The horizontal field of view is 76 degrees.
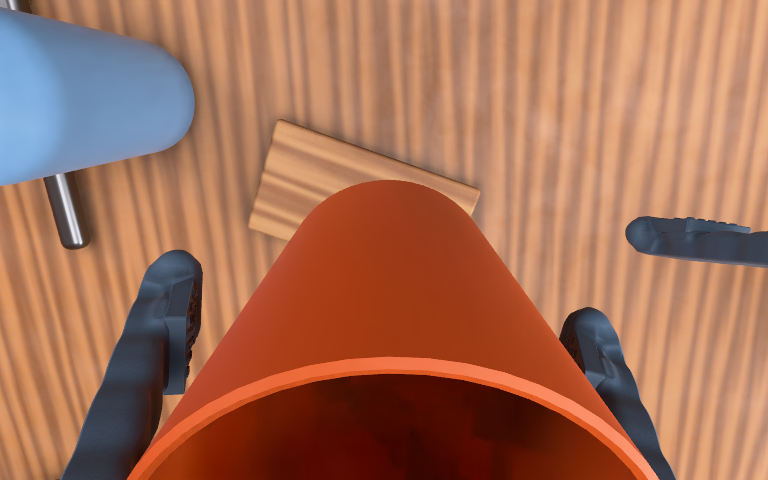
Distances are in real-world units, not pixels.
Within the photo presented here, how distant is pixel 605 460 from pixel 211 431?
8.6cm

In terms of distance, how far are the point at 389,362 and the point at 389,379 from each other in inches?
5.72

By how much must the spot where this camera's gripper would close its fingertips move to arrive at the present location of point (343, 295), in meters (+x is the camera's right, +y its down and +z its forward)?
(-0.007, -0.018, -0.091)

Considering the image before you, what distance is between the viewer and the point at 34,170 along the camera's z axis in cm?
30.5

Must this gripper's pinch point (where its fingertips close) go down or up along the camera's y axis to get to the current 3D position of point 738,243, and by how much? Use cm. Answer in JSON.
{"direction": "up", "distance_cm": 2.7}

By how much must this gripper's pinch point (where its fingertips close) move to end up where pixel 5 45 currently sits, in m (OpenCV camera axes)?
(-0.210, -0.136, 0.097)

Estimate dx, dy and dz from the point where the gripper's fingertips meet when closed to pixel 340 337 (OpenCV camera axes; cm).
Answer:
(-0.6, -1.4, -10.5)

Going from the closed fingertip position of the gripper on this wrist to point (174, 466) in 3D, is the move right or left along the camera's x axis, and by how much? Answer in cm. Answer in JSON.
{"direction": "left", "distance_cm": 4.0}

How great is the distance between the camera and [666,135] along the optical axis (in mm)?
494

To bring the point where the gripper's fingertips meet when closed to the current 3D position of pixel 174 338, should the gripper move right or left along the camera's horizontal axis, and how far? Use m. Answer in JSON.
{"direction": "left", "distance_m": 0.056}

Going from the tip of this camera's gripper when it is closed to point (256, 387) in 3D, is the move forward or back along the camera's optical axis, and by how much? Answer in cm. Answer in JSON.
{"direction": "back", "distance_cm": 11.0}

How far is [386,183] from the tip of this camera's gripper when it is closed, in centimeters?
4.9

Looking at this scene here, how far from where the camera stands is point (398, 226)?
123 millimetres

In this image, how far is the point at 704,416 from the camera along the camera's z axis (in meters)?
0.583

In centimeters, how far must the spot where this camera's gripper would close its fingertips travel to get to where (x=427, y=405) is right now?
3.9

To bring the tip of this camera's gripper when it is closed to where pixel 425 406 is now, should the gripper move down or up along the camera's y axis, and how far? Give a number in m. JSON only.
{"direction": "down", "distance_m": 0.034}

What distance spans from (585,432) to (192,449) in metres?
0.084

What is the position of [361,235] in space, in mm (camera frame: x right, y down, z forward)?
(-5, -1, 117)

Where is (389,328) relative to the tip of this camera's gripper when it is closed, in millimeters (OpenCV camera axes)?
(1, -15, -104)

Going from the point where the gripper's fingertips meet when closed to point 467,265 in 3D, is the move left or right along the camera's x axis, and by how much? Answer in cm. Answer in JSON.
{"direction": "right", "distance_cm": 1.8}
